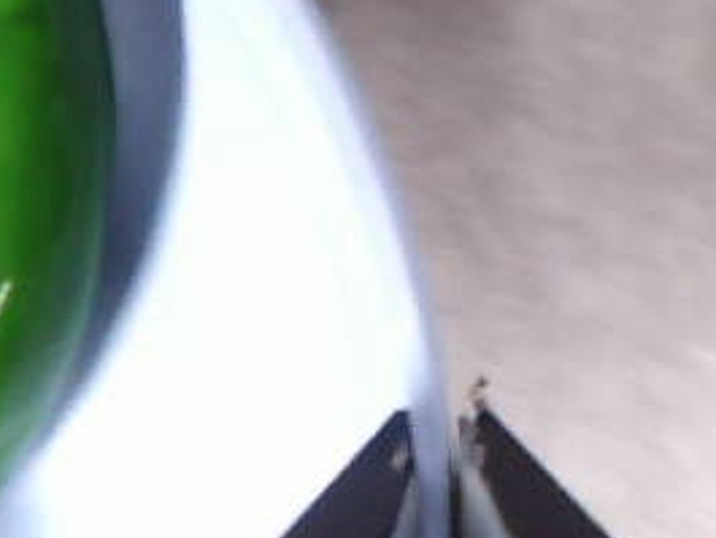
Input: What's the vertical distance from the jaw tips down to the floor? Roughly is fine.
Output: 10 centimeters
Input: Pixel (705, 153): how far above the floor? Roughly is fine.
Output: 0 centimeters
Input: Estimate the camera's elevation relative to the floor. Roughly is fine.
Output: 21 centimeters
